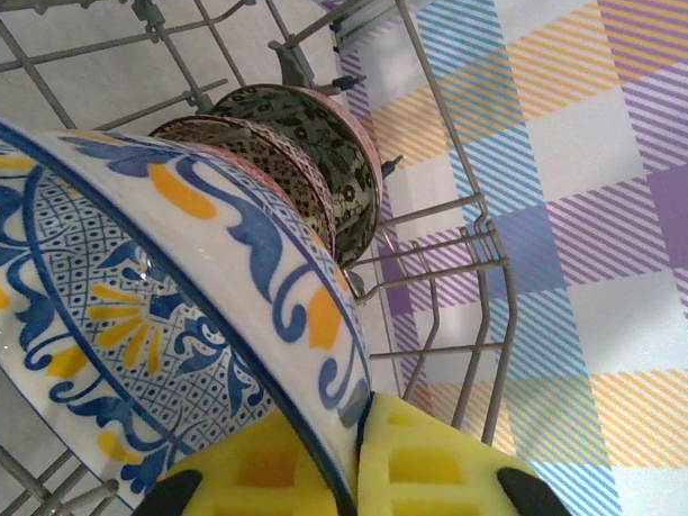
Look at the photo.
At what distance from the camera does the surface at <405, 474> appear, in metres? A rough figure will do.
0.07 metres
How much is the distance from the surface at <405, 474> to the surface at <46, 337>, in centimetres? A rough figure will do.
12 centimetres
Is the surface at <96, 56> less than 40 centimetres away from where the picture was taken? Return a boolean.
true
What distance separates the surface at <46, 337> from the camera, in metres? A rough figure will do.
0.13 metres
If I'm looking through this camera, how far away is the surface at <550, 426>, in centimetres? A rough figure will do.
45 centimetres
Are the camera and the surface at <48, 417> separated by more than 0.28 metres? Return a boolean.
false
